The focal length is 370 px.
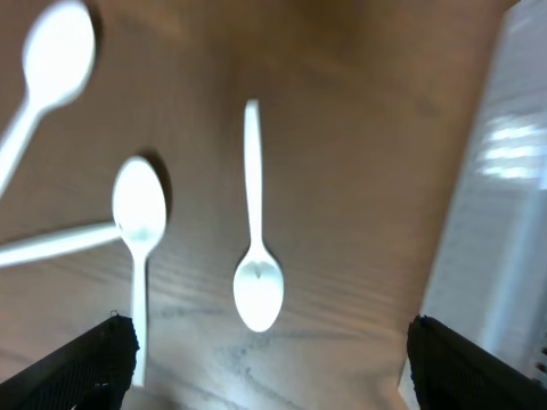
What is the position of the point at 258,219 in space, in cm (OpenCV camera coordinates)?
(-1.2, 1.1, 27.5)

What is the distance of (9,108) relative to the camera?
0.244m

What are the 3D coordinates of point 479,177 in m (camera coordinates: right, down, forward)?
(0.148, -0.020, 0.267)

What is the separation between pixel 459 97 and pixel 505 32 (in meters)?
0.059

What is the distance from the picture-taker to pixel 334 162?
27.8cm

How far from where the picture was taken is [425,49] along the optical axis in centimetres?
27.8

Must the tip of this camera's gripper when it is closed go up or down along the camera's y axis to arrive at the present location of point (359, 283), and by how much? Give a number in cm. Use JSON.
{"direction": "down", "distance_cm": 2.7}

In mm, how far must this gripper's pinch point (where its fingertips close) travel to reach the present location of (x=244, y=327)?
197

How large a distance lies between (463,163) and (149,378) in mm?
293

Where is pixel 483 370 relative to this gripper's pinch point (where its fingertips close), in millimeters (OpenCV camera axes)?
(39, -5, -30)

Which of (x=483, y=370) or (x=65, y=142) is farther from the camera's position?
(x=65, y=142)

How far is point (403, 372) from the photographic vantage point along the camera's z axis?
301 mm

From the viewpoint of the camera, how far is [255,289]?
0.277m

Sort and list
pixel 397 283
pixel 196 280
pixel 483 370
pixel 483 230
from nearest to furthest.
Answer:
1. pixel 483 370
2. pixel 483 230
3. pixel 196 280
4. pixel 397 283

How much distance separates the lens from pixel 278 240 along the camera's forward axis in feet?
0.913

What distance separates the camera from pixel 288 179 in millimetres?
274

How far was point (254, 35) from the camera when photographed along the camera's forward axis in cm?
26.0

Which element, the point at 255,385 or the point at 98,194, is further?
the point at 255,385

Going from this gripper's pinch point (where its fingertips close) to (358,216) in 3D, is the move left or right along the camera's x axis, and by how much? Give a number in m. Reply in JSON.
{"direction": "right", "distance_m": 0.067}

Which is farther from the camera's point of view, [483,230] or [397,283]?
[397,283]

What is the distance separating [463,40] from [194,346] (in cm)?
30.9

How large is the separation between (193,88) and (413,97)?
16.3cm

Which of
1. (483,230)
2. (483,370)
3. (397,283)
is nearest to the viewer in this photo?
(483,370)

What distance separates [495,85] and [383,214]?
0.126m

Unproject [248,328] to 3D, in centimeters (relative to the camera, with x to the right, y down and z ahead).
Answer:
(-1.9, 9.5, 28.3)

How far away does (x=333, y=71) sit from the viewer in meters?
0.270

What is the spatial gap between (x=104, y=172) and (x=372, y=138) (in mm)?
196
